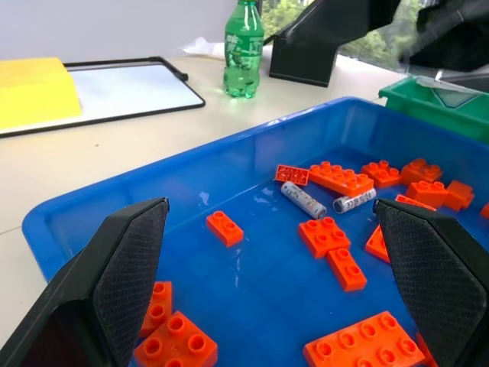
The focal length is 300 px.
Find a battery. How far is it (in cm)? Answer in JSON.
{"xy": [294, 193], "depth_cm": 27.0}
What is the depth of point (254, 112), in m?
0.46
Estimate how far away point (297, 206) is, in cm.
27.2
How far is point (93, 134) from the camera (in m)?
0.36
